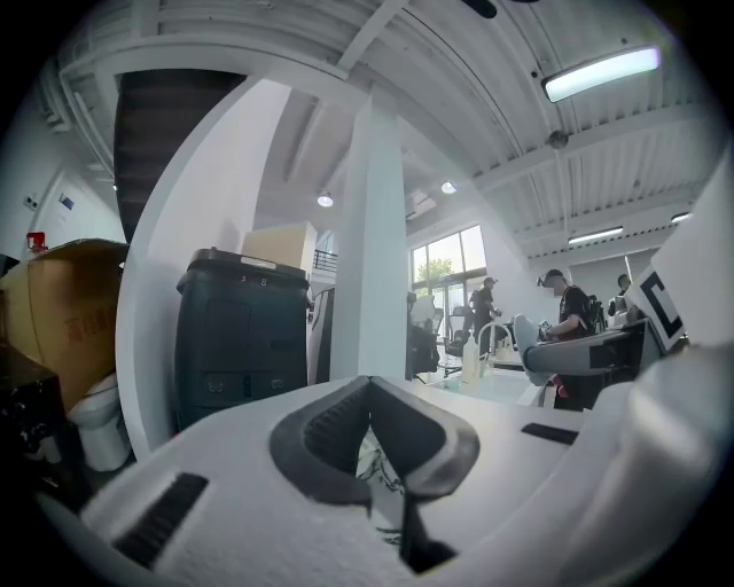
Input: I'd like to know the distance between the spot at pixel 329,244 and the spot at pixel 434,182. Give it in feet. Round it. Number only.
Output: 13
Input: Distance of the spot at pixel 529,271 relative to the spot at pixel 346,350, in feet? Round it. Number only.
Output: 18
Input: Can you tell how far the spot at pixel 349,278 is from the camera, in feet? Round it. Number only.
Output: 2
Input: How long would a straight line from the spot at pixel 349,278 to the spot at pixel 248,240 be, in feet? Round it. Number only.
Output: 7
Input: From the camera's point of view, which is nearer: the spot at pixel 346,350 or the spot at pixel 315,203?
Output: spot at pixel 346,350
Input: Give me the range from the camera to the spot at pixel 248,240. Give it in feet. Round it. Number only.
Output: 6
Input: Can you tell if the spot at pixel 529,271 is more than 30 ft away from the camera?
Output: No.
